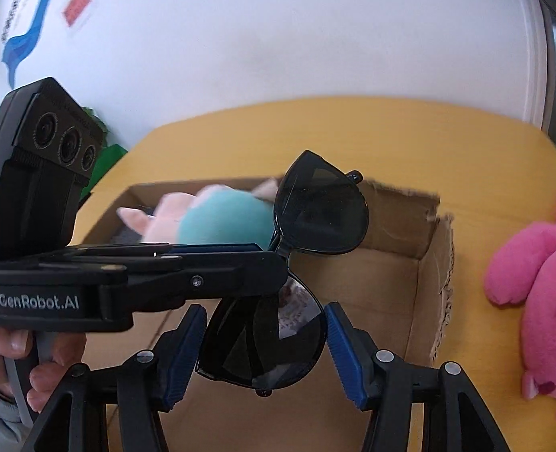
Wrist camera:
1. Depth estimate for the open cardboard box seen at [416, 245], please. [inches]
Around 8.2 inches
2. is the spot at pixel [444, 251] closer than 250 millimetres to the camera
Yes
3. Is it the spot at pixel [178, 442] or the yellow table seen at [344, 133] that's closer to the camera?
The spot at pixel [178, 442]
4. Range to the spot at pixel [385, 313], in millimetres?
Around 201 millimetres
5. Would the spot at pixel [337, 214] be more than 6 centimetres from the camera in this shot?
Yes
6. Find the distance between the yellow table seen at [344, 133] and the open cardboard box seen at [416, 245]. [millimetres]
Around 301 millimetres
